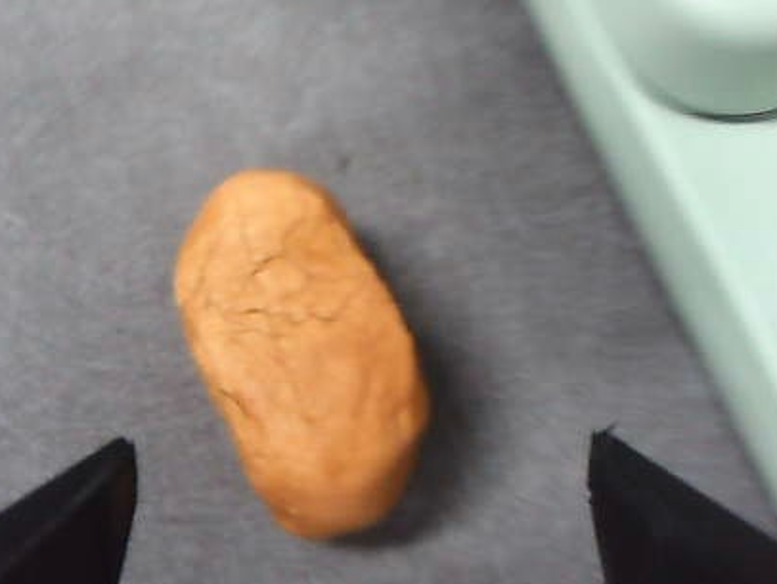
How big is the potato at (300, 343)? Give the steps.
Actual size ≈ 9.0 cm
Edge pixels: (225, 181), (381, 518)
Size in the image = √((381 − 225)² + (518 − 181)²) = 371 px
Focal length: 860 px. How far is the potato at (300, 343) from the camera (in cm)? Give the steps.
Depth = focal length × actual size ÷ size in the image = 860 × 9.0 ÷ 371 = 20.9 cm
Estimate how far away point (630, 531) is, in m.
0.10
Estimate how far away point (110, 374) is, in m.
0.24
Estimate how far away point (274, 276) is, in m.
0.20
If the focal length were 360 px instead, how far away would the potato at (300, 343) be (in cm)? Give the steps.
Depth = focal length × actual size ÷ size in the image = 360 × 9.0 ÷ 371 = 8.7 cm
